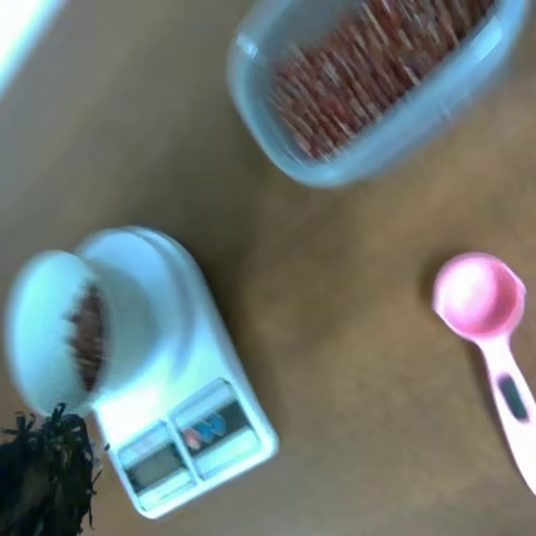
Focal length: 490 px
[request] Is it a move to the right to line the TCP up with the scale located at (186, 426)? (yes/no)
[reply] no
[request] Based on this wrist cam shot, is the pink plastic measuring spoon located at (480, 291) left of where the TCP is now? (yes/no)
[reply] no
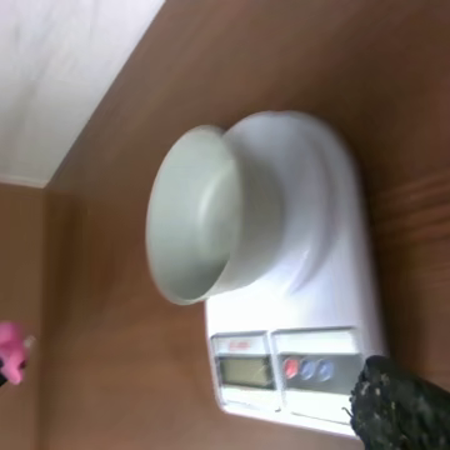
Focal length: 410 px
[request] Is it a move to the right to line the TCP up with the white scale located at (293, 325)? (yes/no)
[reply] yes
